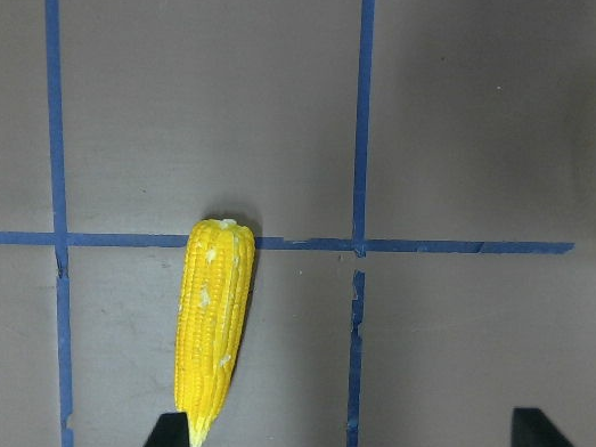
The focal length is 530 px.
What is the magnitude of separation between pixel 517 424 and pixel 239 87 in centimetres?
33.5

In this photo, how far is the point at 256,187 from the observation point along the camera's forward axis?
16.70 inches

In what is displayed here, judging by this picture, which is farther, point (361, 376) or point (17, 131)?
point (361, 376)

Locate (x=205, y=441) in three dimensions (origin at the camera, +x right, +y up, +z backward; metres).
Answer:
(-0.078, -0.185, -0.446)

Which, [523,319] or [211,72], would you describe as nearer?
[211,72]

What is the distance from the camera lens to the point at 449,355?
44.8 centimetres

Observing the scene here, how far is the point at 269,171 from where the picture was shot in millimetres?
423

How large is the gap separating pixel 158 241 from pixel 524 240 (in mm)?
302

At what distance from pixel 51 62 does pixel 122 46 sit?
0.179 feet

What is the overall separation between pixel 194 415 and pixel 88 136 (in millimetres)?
230

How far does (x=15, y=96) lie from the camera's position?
0.41 meters

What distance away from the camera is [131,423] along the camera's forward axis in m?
0.44

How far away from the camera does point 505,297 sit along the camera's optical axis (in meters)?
0.45

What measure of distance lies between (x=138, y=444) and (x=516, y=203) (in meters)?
0.38

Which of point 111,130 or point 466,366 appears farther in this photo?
point 466,366

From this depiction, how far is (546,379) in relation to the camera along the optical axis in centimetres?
45.5

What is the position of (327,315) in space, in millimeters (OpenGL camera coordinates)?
(25, -77, -439)

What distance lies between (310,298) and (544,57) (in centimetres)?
27.1

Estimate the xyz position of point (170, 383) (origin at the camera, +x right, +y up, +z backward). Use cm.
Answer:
(-10.6, -13.3, -43.7)

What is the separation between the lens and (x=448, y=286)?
0.44 metres

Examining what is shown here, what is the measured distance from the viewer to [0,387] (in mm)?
430
